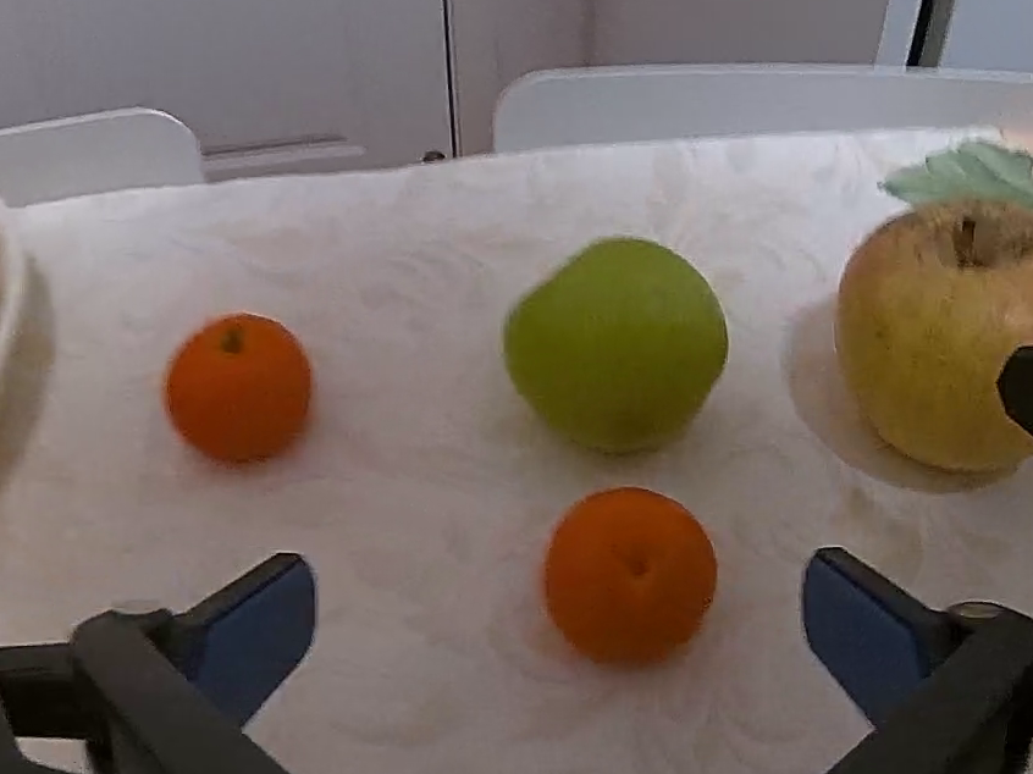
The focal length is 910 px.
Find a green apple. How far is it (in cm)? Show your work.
Position in the image: (618, 347)
Opposite edges: (540, 415), (705, 279)
Span in pixels = sqrt((705 - 540)**2 + (415 - 279)**2) = 214 px
Actual span ~ 5.1 cm
Depth = focal length * actual span / span in pixels = 910 * 5.1 / 214 = 21.7 cm
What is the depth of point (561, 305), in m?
0.208
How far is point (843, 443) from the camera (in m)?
0.237
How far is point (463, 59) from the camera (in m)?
1.214
